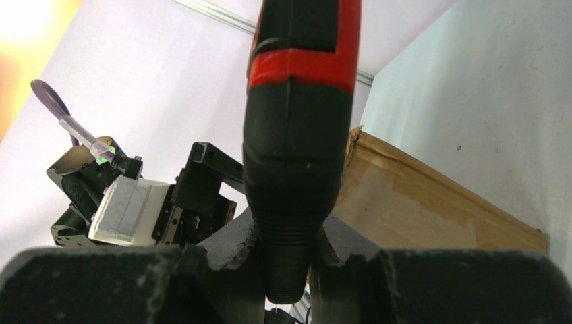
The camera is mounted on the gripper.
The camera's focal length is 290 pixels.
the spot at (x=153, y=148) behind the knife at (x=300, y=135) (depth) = 80.2 centimeters
